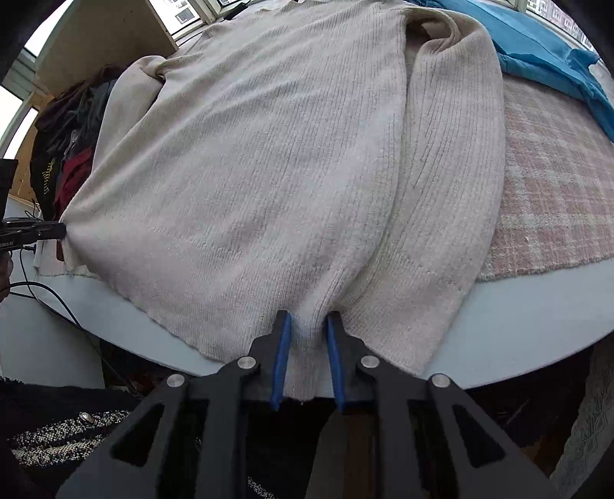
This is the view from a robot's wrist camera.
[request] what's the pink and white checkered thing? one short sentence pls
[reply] It's a piece of plaid cloth lying on the table.
[request] Say the depth of point (277, 394). (in centimetres) Digits only.
[reply] 6.7
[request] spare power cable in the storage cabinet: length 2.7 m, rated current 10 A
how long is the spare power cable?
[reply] 2.7 m
[request] does point (304, 63) sit further than 30 centimeters away from the lens
(yes/no)
[reply] no
[request] Point (149, 281) or point (406, 243), farther from camera?
[reply] point (149, 281)
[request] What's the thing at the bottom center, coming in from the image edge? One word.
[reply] Gripper
[request] Could you estimate how far the sweater seen at (260, 161) is from the camera, in centimetres? Digits only.
[reply] 14.5
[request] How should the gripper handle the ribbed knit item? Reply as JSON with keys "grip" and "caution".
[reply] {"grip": "pinch a folded edge gently between both fingers", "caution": "move slowly so the knit doesn't stretch or snag"}
